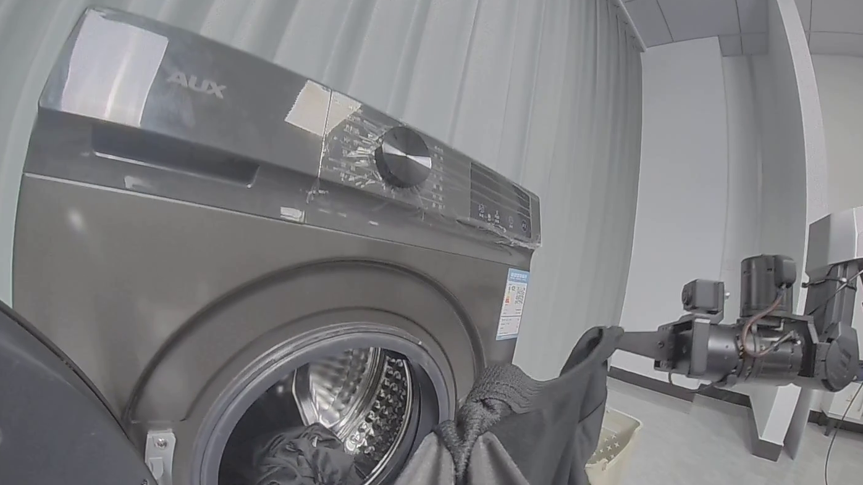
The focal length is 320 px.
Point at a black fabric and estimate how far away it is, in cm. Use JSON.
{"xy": [299, 471], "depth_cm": 38.5}
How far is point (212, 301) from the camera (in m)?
0.208
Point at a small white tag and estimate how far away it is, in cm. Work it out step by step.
Location: (517, 280)
Endpoints: (506, 339), (519, 270)
Size in pixels = √((519 − 506)² + (339 − 270)²) = 70 px
Physical size ≈ 11.4 cm
Distance = focal length × physical size ÷ size in pixels = 320 × 11.4 ÷ 70 = 52.1 cm
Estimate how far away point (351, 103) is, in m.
0.271
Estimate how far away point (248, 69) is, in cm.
20.0
